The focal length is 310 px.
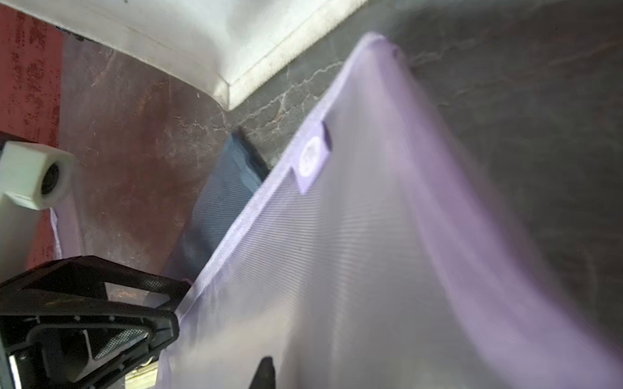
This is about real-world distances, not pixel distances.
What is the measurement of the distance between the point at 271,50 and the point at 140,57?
2.46 inches

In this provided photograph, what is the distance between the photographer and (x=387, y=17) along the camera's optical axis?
125 millimetres

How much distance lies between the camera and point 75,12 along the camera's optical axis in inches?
4.46

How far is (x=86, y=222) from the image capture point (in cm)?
39.8

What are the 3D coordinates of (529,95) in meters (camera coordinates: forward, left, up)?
(0.096, -0.064, 0.027)

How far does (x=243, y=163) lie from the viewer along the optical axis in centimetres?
17.6

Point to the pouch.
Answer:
(381,288)

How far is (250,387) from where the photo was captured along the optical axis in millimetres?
78

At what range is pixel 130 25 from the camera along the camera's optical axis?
0.130m

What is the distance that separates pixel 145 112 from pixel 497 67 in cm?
28.1

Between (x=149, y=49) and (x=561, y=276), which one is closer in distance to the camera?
(x=561, y=276)

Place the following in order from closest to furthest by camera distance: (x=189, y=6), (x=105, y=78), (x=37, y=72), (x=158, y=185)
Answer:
(x=189, y=6), (x=158, y=185), (x=105, y=78), (x=37, y=72)

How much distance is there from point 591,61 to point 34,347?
23.7 centimetres

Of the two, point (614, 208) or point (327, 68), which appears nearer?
point (614, 208)

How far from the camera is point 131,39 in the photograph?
0.436ft

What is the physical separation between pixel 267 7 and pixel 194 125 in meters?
0.110

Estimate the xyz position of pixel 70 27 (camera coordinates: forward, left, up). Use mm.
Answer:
(115, 94, 60)

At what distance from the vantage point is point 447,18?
0.364 ft
